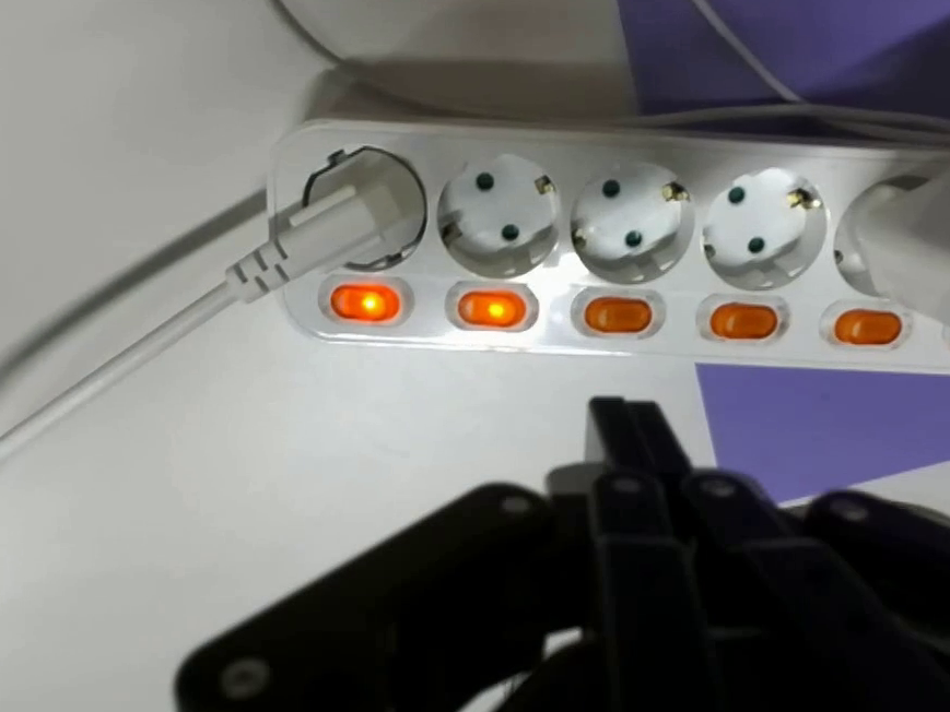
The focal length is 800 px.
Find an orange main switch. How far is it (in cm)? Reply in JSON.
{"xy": [613, 315], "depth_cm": 26.8}
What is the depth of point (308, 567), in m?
0.347
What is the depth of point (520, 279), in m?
0.264
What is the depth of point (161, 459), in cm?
32.7
